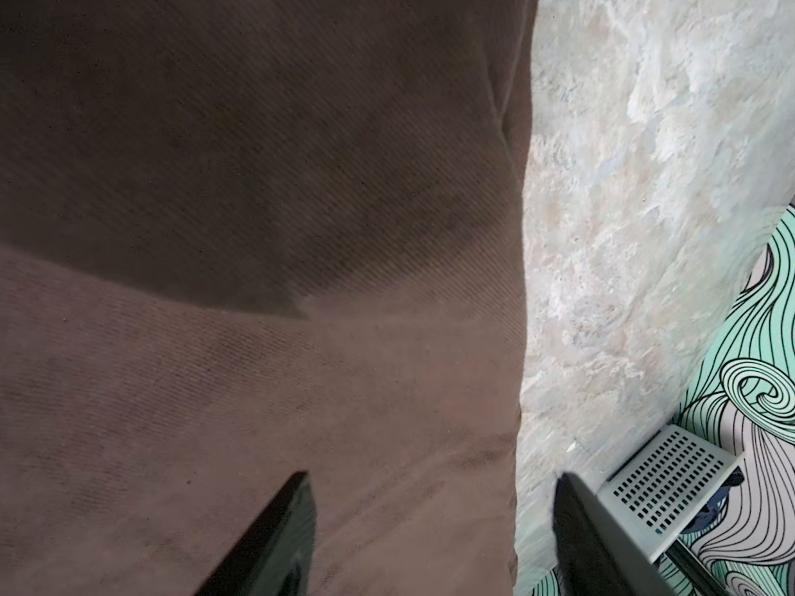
Distance between end-effector fingertips and the fabric seen at <60, 396>? In cm, please. Round it.
about 10 centimeters
